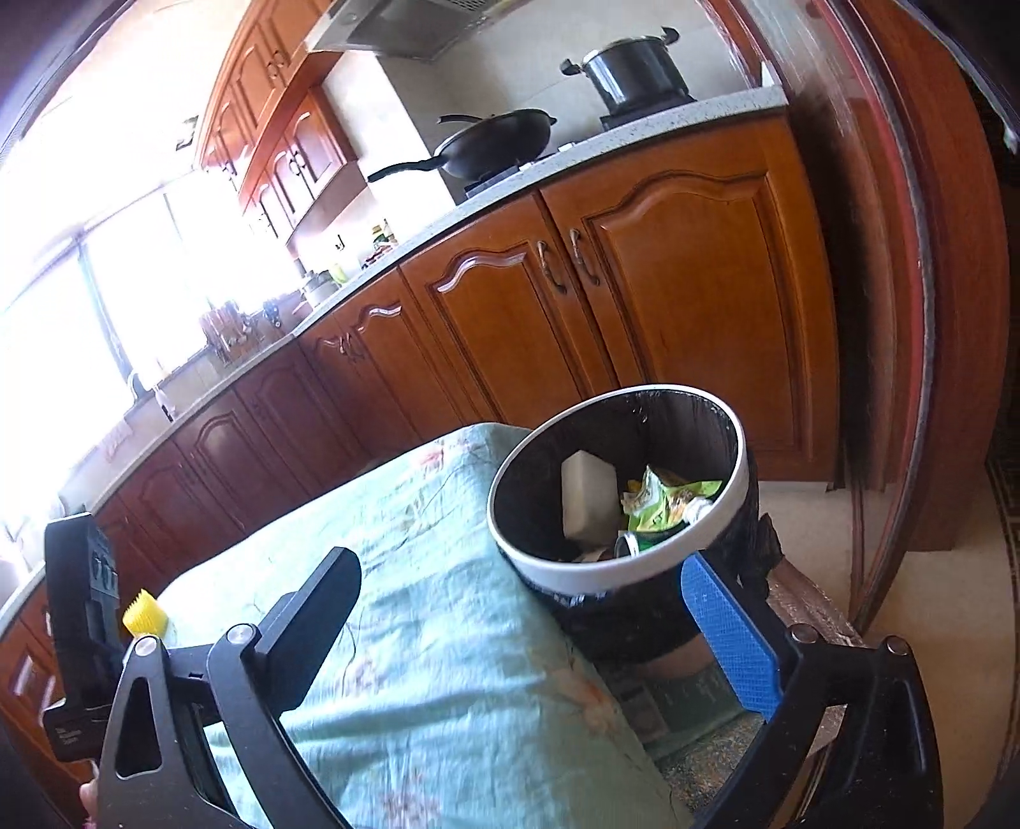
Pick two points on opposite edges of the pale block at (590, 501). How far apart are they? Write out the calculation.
Physical size ≈ 5.5 cm
Edges: (561, 503), (619, 501)
Size in pixels = sqrt((619 - 561)^2 + (503 - 501)^2) = 58 px
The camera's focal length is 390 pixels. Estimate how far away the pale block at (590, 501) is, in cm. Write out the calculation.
Distance from the camera = focal length * physical size / size in pixels = 390 * 5.5 / 58 = 37.0 cm
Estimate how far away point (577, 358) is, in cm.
80.7
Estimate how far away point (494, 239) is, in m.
0.718
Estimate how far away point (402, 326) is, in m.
1.054
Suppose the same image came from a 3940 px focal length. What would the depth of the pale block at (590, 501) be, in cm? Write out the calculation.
Distance from the camera = focal length * physical size / size in pixels = 3940 * 5.5 / 58 = 373.6 cm
